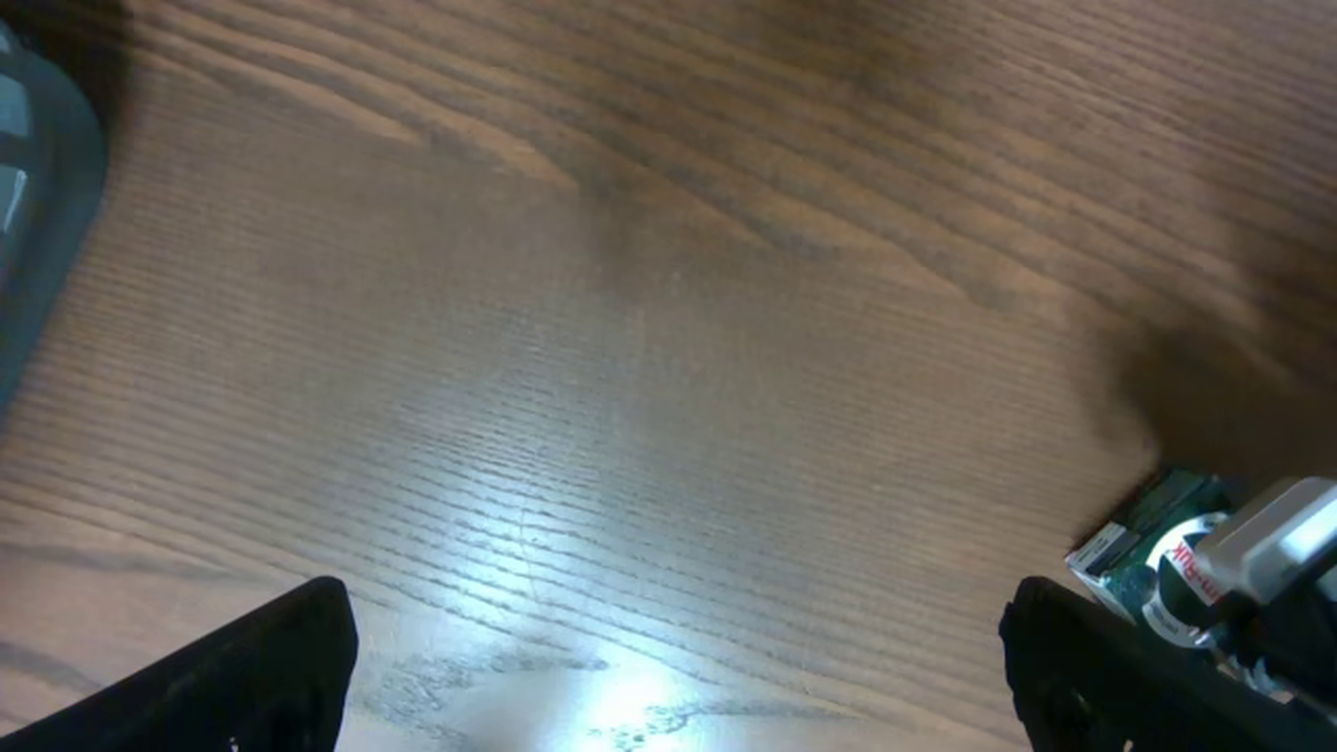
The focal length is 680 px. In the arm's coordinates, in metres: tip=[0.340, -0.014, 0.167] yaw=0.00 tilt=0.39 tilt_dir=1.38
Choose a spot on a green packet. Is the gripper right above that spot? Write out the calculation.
Green packet: at (1135, 562)
Going straight down, the gripper lands at: (633, 431)
Error right in the picture: about 0.193 m
Error up in the picture: about -0.047 m
Picture right, in the arm's axes = (cos(yaw), sin(yaw)) = (cos(0.00), sin(0.00)) = (1.000, 0.000)
Picture up, in the arm's axes = (-sin(yaw), cos(yaw)) = (0.000, 1.000)
Move = error right * picture right + error up * picture up = 0.193 * (1.000, 0.000) + (-0.047) * (0.000, 1.000) = (0.193, -0.047) m
Target = tip + move = (0.340, -0.014) + (0.193, -0.047) = (0.533, -0.061) m
Length of the move = sqrt(0.193^2 + (-0.047)^2) = 0.199 m
Lined up (within 0.02 m)? 0.199 >= 0.02, so no
